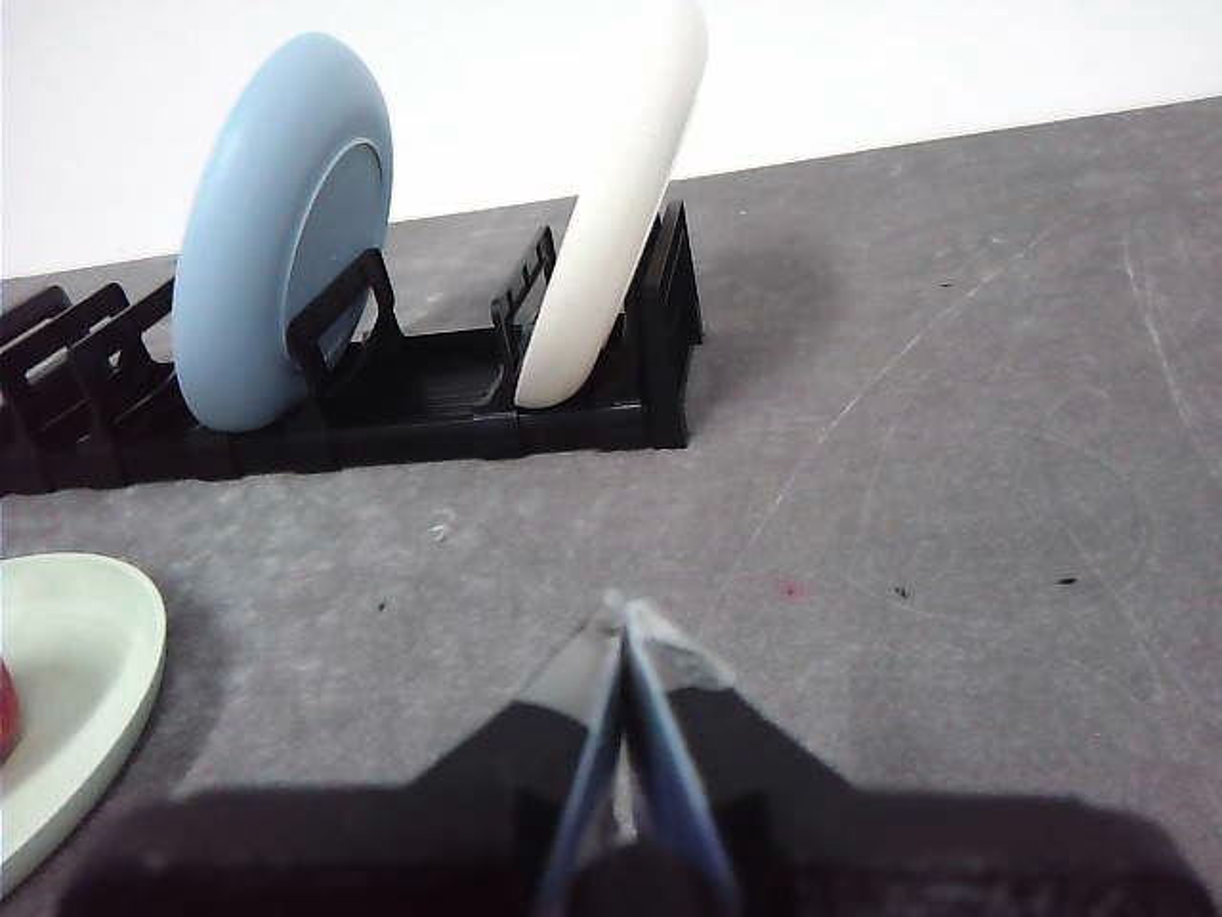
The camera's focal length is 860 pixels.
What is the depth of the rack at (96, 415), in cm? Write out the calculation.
Actual size ~ 9.6 cm
Opposite edges: (341, 273), (355, 465)
Size in pixels = sqrt((355 - 341)**2 + (465 - 273)**2) = 193 px
Distance = focal length * actual size / size in pixels = 860 * 9.6 / 193 = 42.8 cm
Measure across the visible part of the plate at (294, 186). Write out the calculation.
Actual size ~ 17.1 cm
Opposite edges: (191, 410), (364, 63)
Size in pixels = sqrt((364 - 191)**2 + (410 - 63)**2) = 388 px
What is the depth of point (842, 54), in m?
0.676
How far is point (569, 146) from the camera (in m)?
0.740
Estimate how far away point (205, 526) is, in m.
0.417
